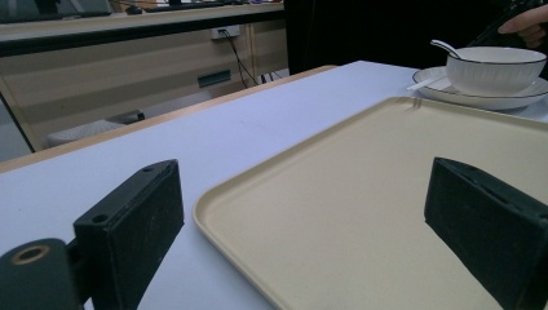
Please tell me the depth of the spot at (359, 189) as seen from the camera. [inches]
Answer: 10.2in
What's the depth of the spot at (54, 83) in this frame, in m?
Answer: 1.101m
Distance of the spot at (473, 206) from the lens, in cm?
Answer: 7.4cm
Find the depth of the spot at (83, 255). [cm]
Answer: 6.1cm
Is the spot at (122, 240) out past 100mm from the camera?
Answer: No
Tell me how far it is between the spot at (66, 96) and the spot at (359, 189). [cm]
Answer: 131.0cm
